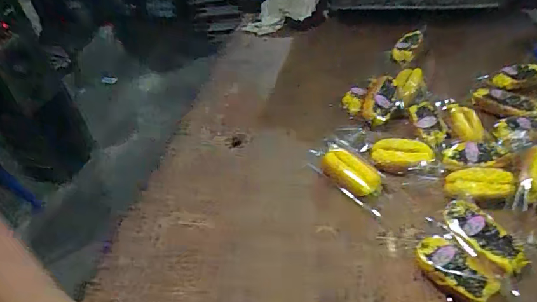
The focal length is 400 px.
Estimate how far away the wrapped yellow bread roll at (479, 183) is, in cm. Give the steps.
Endpoints: (443, 182), (515, 182)
Physical size ≈ 13.4 cm
Apparent size = 515 − 443 = 72 px
Depth = focal length × physical size / apparent size = 400 × 13.4 / 72 = 74.4 cm
